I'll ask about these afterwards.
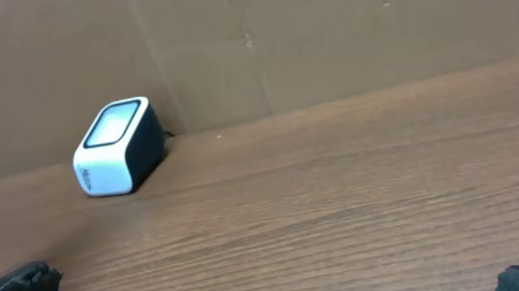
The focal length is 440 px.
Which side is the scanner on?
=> Left.
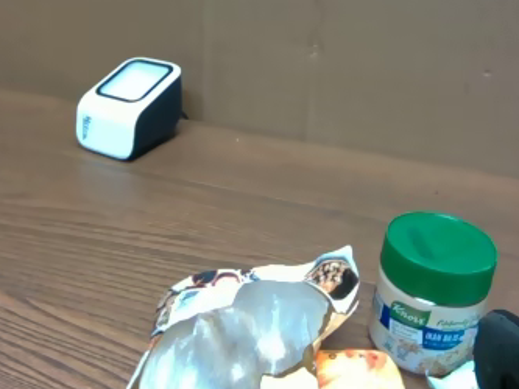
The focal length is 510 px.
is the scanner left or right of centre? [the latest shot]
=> Left.
